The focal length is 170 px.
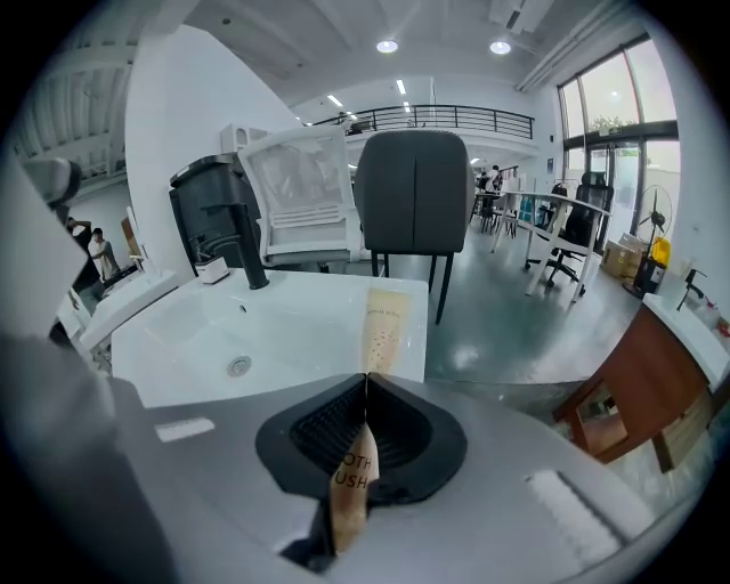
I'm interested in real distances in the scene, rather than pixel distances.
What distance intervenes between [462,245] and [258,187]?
2.828 ft

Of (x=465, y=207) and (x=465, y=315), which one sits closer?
(x=465, y=207)

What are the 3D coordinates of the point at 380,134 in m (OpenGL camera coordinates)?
(0.035, 0.448, -0.394)

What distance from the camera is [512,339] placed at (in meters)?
0.746

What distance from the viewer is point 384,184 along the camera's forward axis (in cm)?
49.0

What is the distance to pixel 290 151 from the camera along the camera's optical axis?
493 mm

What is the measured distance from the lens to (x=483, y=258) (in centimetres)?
169.3

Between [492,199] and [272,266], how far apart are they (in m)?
3.443

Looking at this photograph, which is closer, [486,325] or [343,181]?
[343,181]

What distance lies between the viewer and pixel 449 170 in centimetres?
42.1

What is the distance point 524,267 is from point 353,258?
1.857 meters

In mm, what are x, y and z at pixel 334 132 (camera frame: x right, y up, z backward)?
(-114, 529, -456)

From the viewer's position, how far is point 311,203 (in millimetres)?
659

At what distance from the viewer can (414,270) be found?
4.897ft

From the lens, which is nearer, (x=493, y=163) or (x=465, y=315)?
(x=465, y=315)

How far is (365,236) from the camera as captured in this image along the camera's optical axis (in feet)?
2.076

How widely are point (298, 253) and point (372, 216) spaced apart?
0.366 metres

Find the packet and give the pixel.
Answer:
[383,330]
